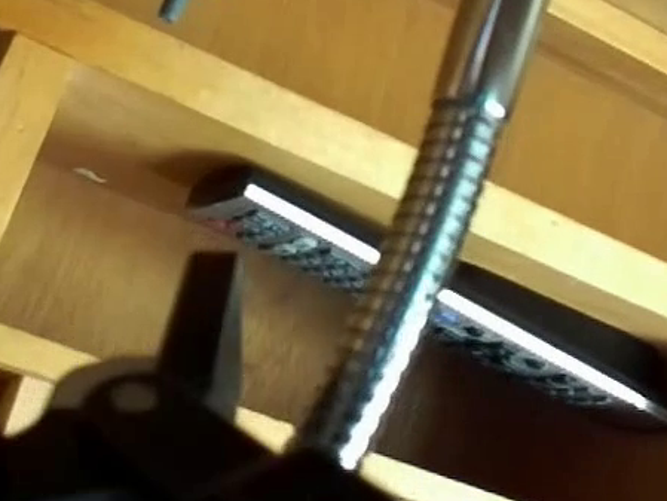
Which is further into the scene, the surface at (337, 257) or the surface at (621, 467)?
the surface at (621, 467)
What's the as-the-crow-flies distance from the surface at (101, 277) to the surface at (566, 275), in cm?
18.7 cm
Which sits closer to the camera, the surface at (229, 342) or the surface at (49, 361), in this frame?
the surface at (229, 342)
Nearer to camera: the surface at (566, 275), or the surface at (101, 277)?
the surface at (566, 275)
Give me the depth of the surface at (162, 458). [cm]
10.7 cm
